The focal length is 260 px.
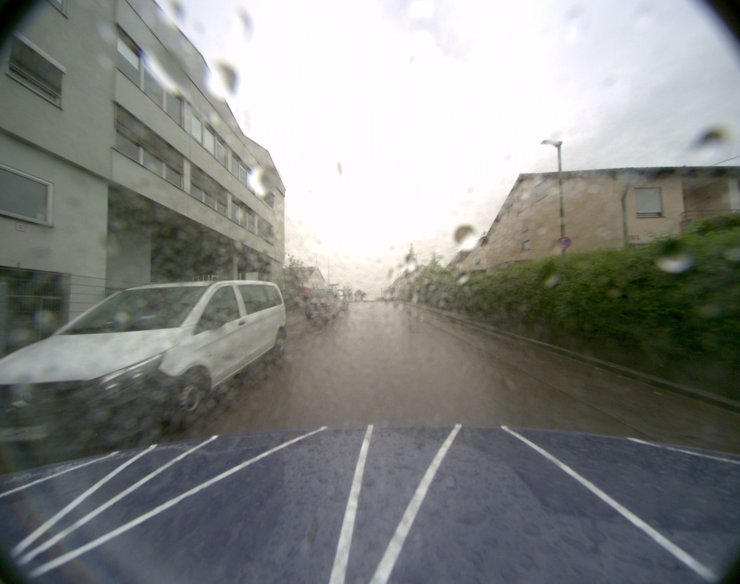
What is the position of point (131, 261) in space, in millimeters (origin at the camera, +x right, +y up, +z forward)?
(-13477, 1852, 14600)

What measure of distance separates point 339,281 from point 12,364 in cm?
5942

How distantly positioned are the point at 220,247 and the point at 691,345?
25.1 meters

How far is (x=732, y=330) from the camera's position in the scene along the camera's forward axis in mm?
4361

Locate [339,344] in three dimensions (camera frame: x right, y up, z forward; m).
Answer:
(-1.04, -1.61, 8.41)

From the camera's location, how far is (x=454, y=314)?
1586 centimetres

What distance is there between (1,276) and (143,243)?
7.50 metres

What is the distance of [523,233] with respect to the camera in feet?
57.3

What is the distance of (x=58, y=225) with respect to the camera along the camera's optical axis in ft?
28.9

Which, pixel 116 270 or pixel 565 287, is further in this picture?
pixel 116 270

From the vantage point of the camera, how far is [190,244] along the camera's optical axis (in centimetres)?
2011

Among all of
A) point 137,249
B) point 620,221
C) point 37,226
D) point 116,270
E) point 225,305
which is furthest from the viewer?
point 137,249

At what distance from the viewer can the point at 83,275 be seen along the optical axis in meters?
9.53

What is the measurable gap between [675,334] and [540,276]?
4052 mm

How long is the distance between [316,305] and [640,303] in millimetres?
13755

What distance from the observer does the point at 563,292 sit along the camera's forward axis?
7899 millimetres

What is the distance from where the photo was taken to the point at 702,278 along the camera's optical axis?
4504 millimetres

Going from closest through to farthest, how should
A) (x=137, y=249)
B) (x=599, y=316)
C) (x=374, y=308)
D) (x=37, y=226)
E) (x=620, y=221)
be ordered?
(x=599, y=316) < (x=37, y=226) < (x=620, y=221) < (x=137, y=249) < (x=374, y=308)

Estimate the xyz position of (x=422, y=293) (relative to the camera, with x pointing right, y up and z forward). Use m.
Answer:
(5.77, 0.14, 29.40)

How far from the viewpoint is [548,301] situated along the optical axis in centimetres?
872

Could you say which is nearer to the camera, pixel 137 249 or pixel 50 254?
pixel 50 254

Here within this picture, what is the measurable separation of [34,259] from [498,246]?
80.4 ft

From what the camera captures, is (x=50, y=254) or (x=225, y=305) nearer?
(x=225, y=305)
